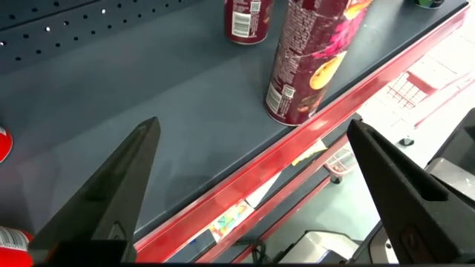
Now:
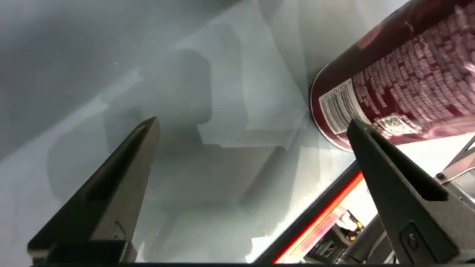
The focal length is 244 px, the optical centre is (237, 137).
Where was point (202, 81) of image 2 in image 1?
[217, 86]
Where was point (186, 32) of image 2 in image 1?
[211, 67]
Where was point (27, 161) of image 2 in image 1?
[132, 114]
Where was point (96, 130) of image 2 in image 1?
[165, 104]
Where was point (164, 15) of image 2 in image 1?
[201, 61]
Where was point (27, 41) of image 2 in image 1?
[140, 70]
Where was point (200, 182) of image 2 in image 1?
[213, 127]
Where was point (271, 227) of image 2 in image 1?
[249, 149]
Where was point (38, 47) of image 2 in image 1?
[143, 72]
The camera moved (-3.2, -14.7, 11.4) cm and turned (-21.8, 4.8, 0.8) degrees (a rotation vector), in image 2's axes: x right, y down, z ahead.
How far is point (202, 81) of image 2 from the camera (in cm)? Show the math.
Match in image 1: (217, 86)
Lens distortion: small
With the camera's turn undone = (217, 86) rotated by (21.8, -4.8, -0.8) degrees = (189, -26)
Shift in y = -26 − 81 = -107 px
Pixels from centre = -26 − 137 = -163 px
Depth = (focal length × move down − pixels from centre × move ahead) ÷ shift = (244 × (-14.7) − (-163) × 11.4) ÷ (-107) = (-3586.8 − (-1858.2)) ÷ (-107) = -1728.6 ÷ (-107) = 16.2 cm
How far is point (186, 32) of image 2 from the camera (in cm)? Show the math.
Match in image 1: (211, 67)
Lens distortion: small
With the camera's turn undone = (211, 67) rotated by (21.8, -4.8, -0.8) degrees = (180, -54)
Shift in y = -54 − 32 = -86 px
Pixels from centre = -54 − 137 = -191 px
Depth = (focal length × move down − pixels from centre × move ahead) ÷ shift = (244 × (-14.7) − (-191) × 11.4) ÷ (-86) = (-3586.8 − (-2177.4)) ÷ (-86) = -1409.4 ÷ (-86) = 16.4 cm
